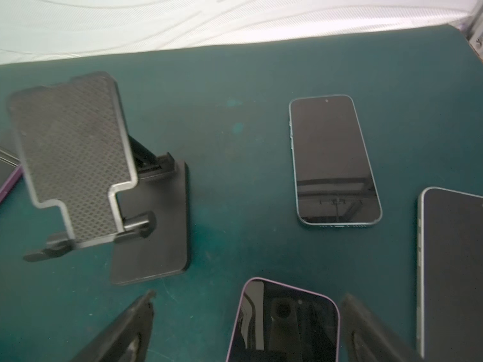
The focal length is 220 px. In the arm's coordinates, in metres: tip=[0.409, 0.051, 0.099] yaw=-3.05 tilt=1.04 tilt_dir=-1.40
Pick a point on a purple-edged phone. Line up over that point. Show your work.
Purple-edged phone: at (285, 337)
Where the gripper would land: (257, 316)
Offset right in the image ≈ 0.019 m
Offset up in the image ≈ -0.012 m
Image right, in the arm's axes = (cos(yaw), sin(yaw)) = (cos(-3.05), sin(-3.05)) = (-0.996, -0.091)
Image up, in the arm's axes = (-sin(yaw), cos(yaw)) = (0.091, -0.996)
Move = offset right · image right + offset up · image up = 0.019 · (-0.996, -0.091) + (-0.012) · (0.091, -0.996) = (-0.020, 0.010) m
New position = tip + move = (0.409, 0.051) + (-0.020, 0.010) = (0.389, 0.061) m
Distance to move = √((-0.020)² + 0.010²) = 0.022 m
Lined up already (within 0.02 m)? 0.022 ≥ 0.02, so no
